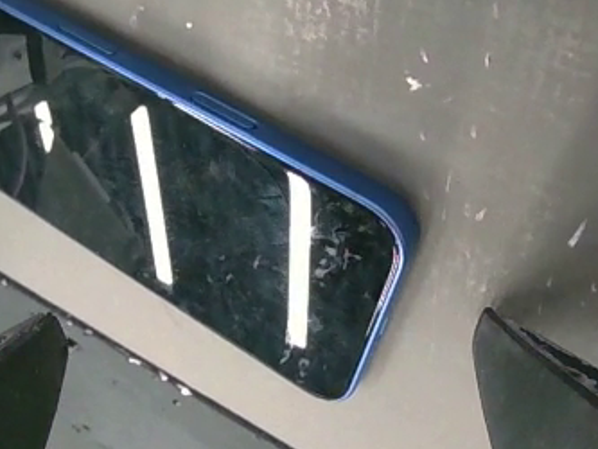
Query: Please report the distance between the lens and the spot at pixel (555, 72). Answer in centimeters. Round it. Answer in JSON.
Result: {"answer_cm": 12}
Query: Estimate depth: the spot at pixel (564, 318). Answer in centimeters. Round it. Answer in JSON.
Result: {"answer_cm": 14}
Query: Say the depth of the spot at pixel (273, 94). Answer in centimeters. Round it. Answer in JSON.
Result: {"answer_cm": 15}
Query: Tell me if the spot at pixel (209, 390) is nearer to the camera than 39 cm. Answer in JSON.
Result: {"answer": true}
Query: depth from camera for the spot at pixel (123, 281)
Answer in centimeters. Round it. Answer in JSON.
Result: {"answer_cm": 23}
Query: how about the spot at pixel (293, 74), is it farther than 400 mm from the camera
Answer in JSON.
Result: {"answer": false}
